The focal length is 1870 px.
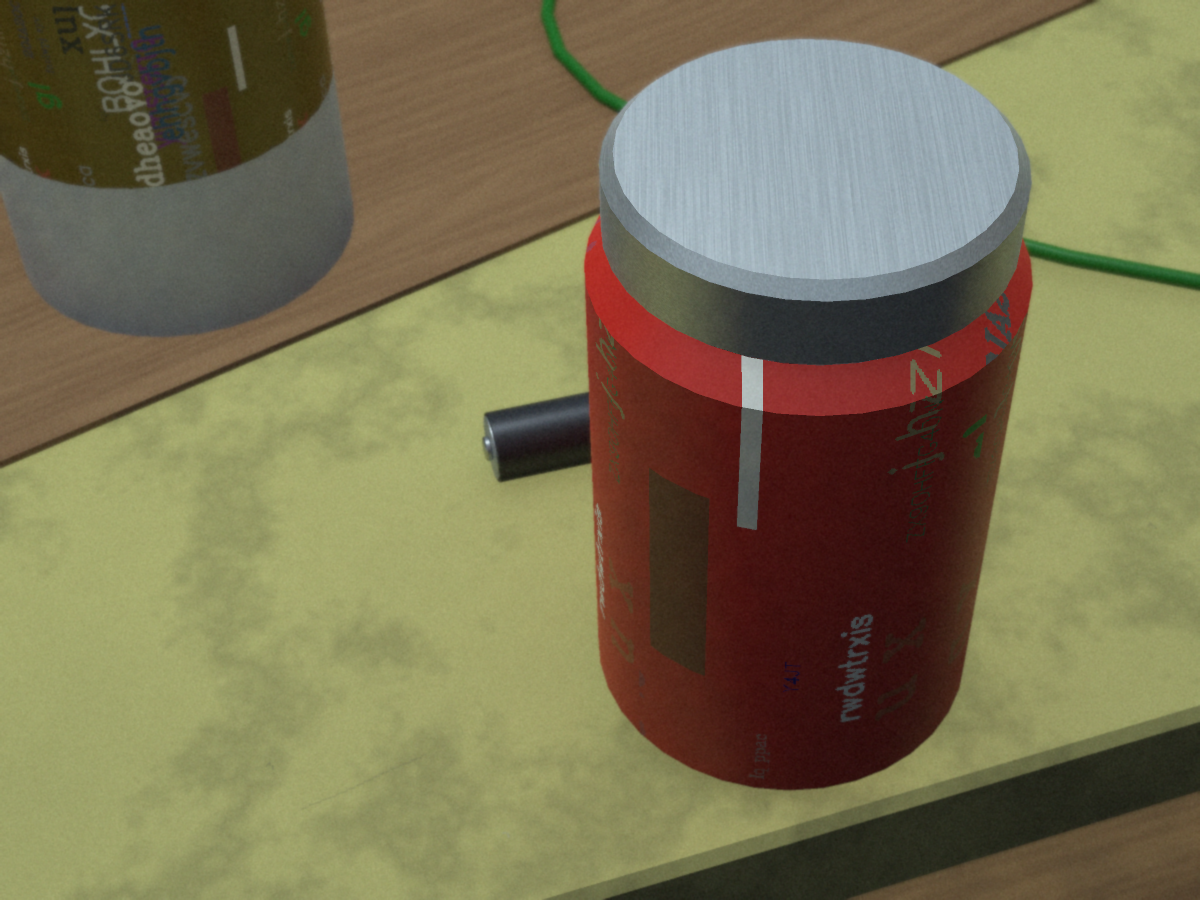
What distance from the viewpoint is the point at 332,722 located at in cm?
33.4

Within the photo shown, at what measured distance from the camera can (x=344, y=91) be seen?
1.546 feet

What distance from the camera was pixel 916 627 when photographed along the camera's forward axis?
292 mm

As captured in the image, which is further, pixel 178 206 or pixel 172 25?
pixel 178 206

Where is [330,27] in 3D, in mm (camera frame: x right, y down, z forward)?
(-71, -111, 492)

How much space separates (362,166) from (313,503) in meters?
0.11

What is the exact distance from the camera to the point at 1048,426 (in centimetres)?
38.3

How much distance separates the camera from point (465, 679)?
1.116ft

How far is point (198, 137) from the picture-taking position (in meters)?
0.37

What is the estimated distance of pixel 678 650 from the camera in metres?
0.30

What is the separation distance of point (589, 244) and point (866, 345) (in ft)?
0.17

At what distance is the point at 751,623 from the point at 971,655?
7.3 centimetres

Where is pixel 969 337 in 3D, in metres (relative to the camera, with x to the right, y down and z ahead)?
(0.051, -0.016, 0.258)

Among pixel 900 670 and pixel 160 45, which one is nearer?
pixel 900 670

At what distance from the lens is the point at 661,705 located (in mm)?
312

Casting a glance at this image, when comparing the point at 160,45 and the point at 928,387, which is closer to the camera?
the point at 928,387

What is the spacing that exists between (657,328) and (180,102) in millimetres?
148

